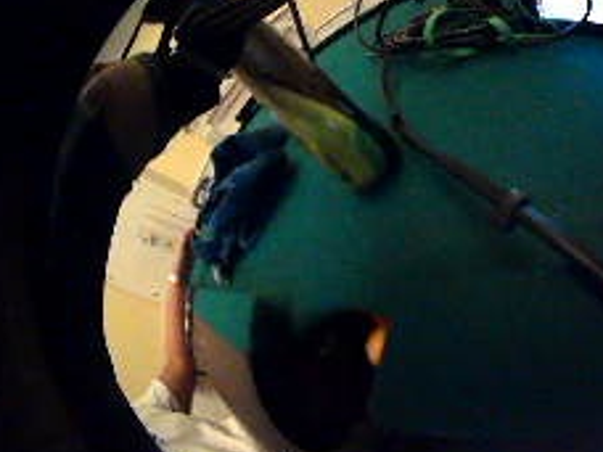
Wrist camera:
Checking the spot at pixel (x=400, y=323) against the spot at pixel (x=453, y=305), the farther from the camera turns out to be the spot at pixel (x=400, y=323).
Checking the spot at pixel (x=482, y=204) against the spot at pixel (x=353, y=302), the farther from the camera turns out to be the spot at pixel (x=353, y=302).
Checking the spot at pixel (x=387, y=157) against the spot at pixel (x=509, y=173), the farther from the camera turns out to be the spot at pixel (x=387, y=157).
The 3D distance between the spot at pixel (x=265, y=130) and the spot at pixel (x=387, y=157) comes to 290 mm.
